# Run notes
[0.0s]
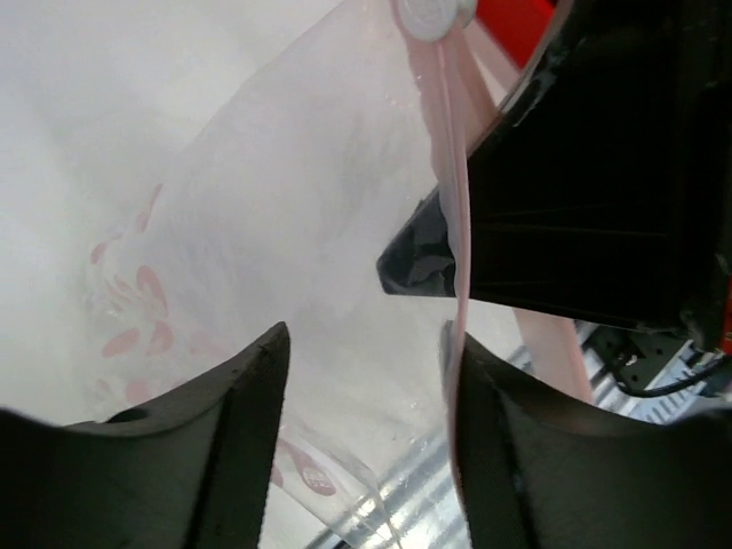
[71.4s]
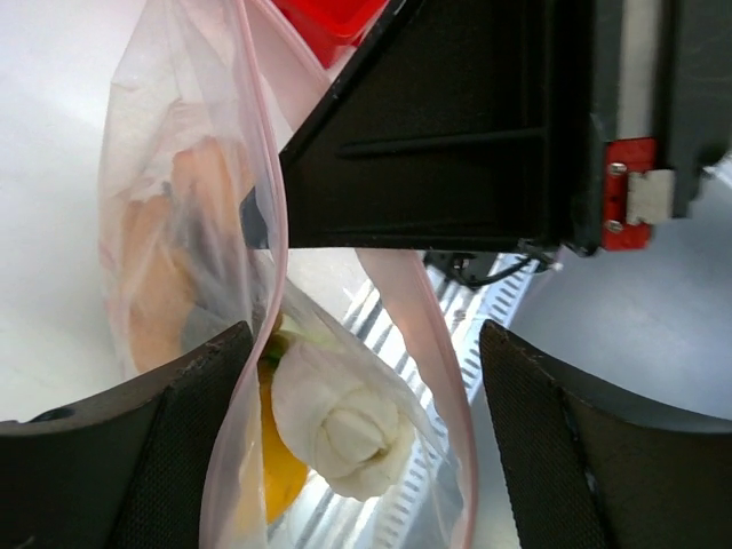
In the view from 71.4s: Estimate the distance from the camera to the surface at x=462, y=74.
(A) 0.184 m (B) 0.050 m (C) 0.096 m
C
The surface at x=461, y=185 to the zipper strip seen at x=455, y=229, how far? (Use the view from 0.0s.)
0.014 m.
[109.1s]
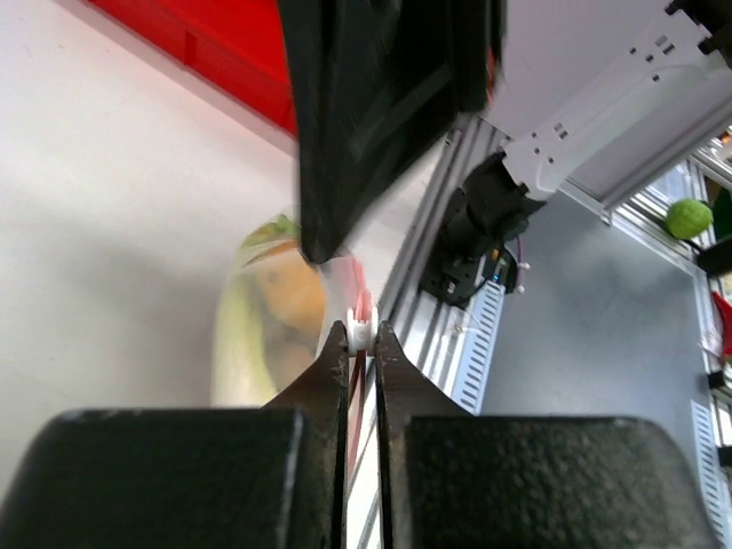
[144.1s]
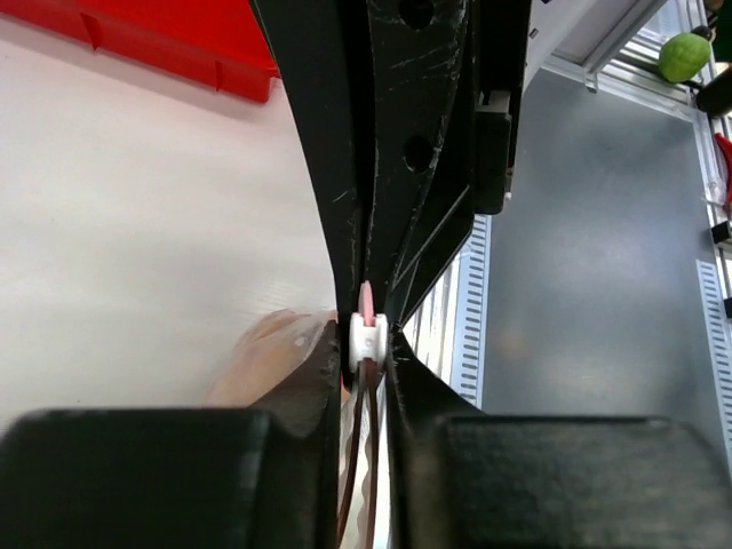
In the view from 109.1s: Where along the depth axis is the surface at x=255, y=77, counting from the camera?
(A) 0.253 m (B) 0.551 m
B
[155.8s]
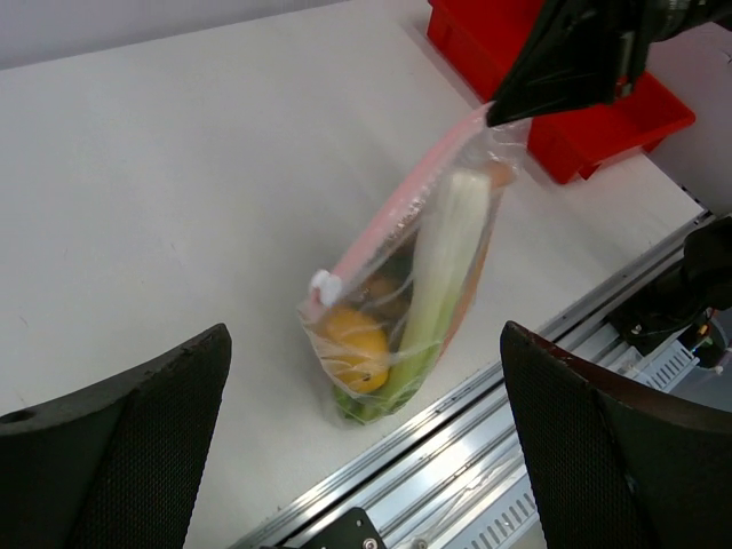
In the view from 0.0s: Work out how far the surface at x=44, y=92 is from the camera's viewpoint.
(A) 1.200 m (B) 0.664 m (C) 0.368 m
C
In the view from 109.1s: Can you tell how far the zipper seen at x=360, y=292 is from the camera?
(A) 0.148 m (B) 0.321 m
A
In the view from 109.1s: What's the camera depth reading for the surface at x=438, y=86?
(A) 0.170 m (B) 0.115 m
A
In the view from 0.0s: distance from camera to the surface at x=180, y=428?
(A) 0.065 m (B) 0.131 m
A
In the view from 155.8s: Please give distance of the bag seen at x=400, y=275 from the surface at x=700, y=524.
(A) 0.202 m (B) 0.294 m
B
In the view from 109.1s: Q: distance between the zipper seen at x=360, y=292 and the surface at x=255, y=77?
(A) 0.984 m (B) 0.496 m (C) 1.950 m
B
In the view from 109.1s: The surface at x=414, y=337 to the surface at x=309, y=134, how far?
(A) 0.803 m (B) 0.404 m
B
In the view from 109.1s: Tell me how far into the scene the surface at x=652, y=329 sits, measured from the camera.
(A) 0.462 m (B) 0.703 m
B
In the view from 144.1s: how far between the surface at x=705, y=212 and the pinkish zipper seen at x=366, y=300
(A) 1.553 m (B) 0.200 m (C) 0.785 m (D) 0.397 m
C
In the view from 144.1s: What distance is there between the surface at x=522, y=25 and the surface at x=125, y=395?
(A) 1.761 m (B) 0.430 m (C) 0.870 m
B
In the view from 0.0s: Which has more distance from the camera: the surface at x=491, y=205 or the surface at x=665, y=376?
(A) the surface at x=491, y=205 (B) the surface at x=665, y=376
B
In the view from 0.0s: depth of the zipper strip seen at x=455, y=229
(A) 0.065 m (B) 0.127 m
B
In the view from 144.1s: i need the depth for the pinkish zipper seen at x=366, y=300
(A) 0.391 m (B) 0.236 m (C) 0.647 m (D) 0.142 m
D
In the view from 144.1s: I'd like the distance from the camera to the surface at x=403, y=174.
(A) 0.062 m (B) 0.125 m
B
